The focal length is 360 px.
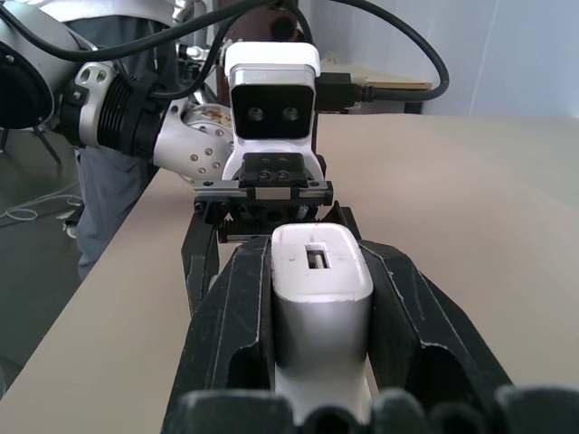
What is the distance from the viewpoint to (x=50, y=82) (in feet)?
0.77

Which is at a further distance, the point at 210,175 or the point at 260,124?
the point at 210,175

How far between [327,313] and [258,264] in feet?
0.06

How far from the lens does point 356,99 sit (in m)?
0.19

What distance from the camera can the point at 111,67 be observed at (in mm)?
250

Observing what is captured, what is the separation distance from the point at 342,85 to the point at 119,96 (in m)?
0.16

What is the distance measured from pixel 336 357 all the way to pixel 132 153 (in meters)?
0.25

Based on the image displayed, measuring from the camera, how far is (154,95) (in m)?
0.26

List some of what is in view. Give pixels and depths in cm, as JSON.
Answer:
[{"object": "white charger", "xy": [321, 280], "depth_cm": 7.6}]

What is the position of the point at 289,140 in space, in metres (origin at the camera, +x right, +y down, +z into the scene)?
(0.003, -0.043, 0.200)

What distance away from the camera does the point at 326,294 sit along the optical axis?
7.3cm

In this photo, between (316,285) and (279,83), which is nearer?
(316,285)

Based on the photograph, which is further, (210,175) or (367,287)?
(210,175)

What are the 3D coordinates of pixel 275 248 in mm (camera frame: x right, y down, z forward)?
(-2, 8, 88)

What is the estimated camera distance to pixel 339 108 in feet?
0.64

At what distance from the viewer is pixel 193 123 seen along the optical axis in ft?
0.88

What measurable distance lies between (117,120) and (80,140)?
0.03 metres

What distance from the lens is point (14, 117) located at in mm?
240
